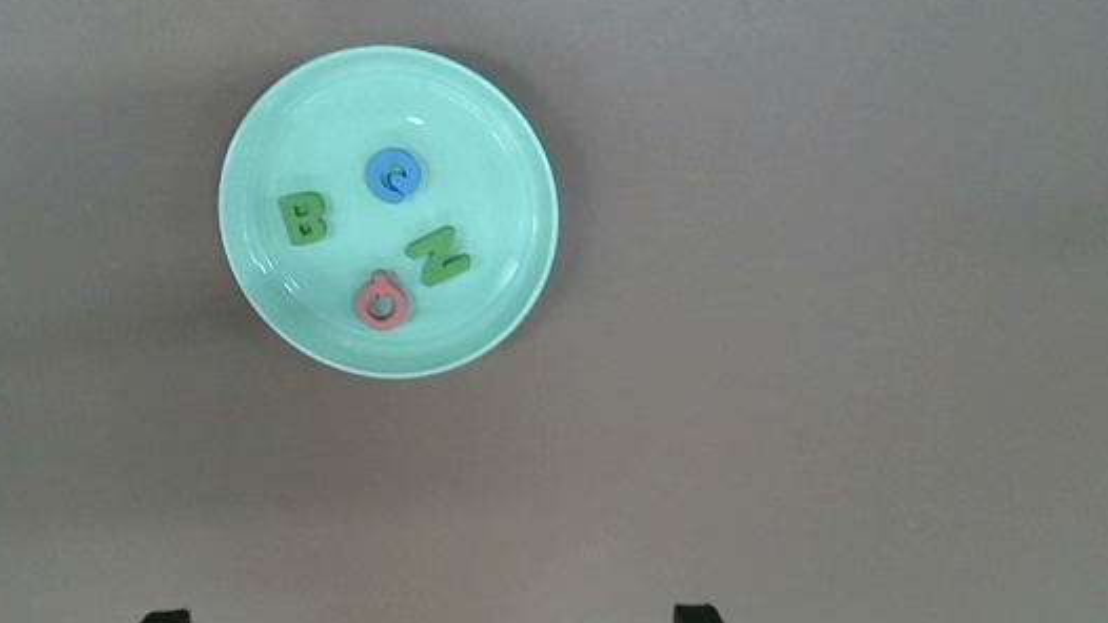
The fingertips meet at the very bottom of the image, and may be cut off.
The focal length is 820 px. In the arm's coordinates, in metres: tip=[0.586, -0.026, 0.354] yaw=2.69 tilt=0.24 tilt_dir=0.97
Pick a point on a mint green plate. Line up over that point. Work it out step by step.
Mint green plate: at (310, 228)
Where the gripper would land: (483, 219)
Gap right in the image ≈ -0.107 m
Gap up in the image ≈ -0.004 m
Image right, in the arm's axes = (cos(yaw), sin(yaw)) = (cos(2.69), sin(2.69)) = (-0.900, 0.436)
Image up, in the arm's axes = (-sin(yaw), cos(yaw)) = (-0.436, -0.900)
Move = gap right * image right + gap up * image up = -0.107 * (-0.900, 0.436) + (-0.004) * (-0.436, -0.900) = (0.098, -0.043) m
New position = tip + move = (0.586, -0.026) + (0.098, -0.043) = (0.684, -0.069) m
Length of the move = sqrt(0.098^2 + (-0.043)^2) = 0.107 m
Lined up before the move (within 0.02 m)? 0.107 >= 0.02, so no
